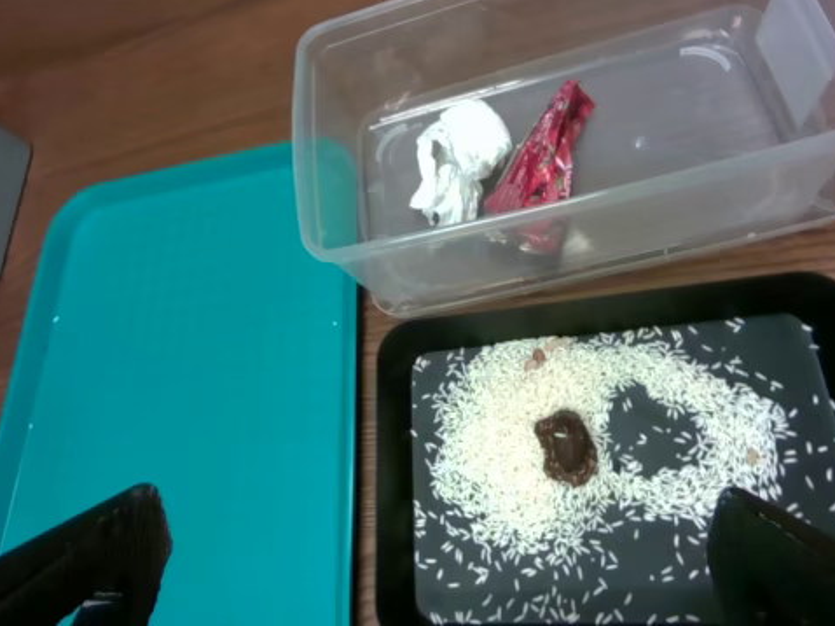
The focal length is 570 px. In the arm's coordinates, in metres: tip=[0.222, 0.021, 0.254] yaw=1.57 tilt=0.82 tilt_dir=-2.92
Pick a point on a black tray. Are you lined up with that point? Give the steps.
Black tray: pixel (807, 296)
Spot straight below the gripper: (541, 525)
Gap right in the picture ≈ 0.159 m
Gap up in the picture ≈ 0.121 m
Picture right, in the arm's axes = (cos(yaw), sin(yaw)) = (cos(1.57), sin(1.57)) = (0.001, 1.000)
Picture up, in the arm's axes = (-sin(yaw), cos(yaw)) = (-1.000, 0.001)
Move = gap right × picture right + gap up × picture up = 0.159 × (0.001, 1.000) + 0.121 × (-1.000, 0.001) = (-0.121, 0.159) m
New position = tip + move = (0.222, 0.021) + (-0.121, 0.159) = (0.101, 0.180) m
Distance to move = √((-0.121)² + 0.159²) = 0.200 m
Lined up (within 0.02 m)? 0.200 ≥ 0.02, so no
